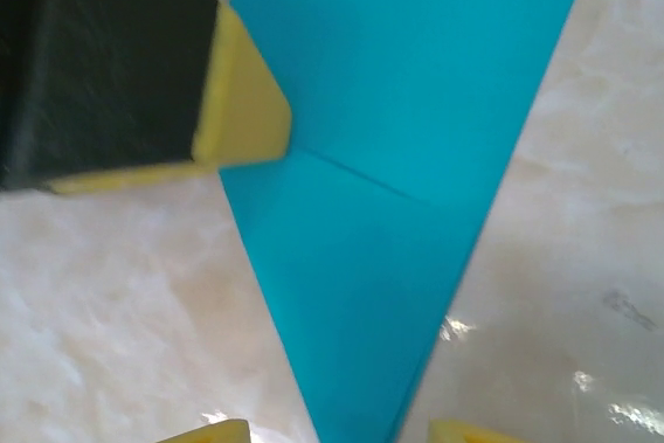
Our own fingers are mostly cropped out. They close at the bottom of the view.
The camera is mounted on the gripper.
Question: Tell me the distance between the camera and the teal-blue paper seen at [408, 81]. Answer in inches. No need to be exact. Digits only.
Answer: 6

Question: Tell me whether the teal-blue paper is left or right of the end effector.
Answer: right

